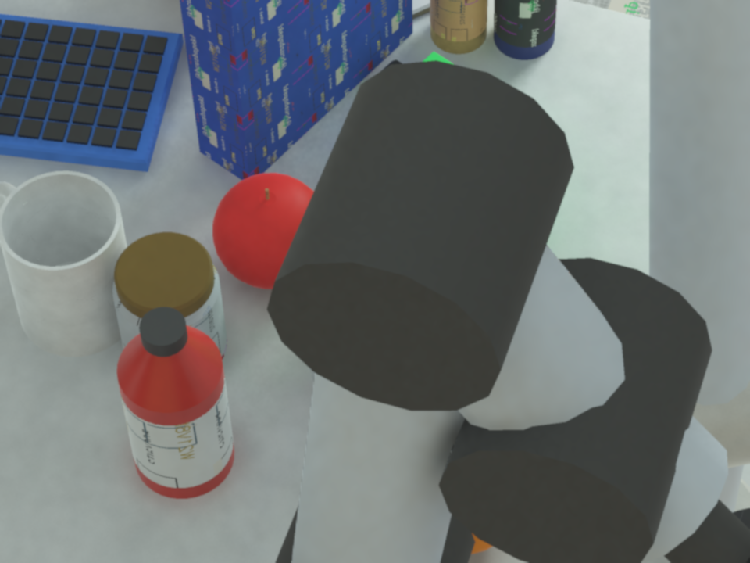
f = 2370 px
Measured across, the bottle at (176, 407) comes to 0.2 feet.
